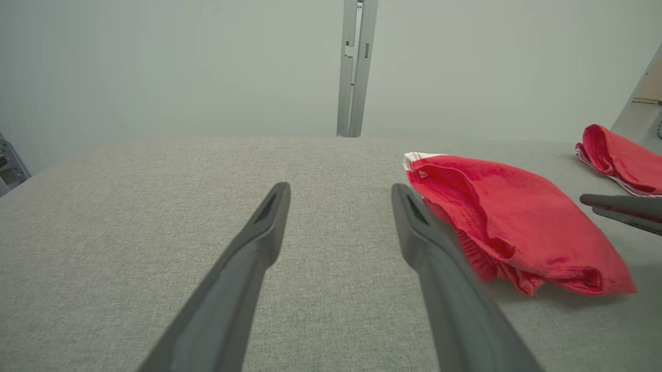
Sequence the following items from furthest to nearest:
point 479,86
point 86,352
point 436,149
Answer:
1. point 479,86
2. point 436,149
3. point 86,352

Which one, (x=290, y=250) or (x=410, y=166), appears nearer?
(x=290, y=250)

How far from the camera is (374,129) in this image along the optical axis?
2.586 ft

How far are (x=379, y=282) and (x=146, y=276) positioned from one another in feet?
0.636

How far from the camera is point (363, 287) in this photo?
0.206m

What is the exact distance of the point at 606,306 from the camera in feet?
0.659

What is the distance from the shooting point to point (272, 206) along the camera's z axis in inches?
3.55

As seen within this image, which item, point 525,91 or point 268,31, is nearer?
point 268,31

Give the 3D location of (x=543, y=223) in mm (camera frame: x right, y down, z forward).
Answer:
(189, 41, 218)

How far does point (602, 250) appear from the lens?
0.199 metres

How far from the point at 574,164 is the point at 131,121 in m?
1.036

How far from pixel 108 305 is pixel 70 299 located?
0.115ft

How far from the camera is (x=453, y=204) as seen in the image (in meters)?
0.220

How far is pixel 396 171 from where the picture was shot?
1.161ft

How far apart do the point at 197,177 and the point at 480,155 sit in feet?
1.433

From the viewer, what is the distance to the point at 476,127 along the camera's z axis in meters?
0.817

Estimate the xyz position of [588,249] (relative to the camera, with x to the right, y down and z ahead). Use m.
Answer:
(0.211, 0.059, 0.197)

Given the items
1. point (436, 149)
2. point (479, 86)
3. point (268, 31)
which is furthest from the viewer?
point (479, 86)

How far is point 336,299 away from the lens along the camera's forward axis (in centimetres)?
19.6

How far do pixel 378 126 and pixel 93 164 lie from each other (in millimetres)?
668

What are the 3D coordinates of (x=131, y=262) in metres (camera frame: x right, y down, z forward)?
(-0.174, 0.074, 0.214)

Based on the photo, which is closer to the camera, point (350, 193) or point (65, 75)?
point (350, 193)

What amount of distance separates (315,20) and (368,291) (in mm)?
633
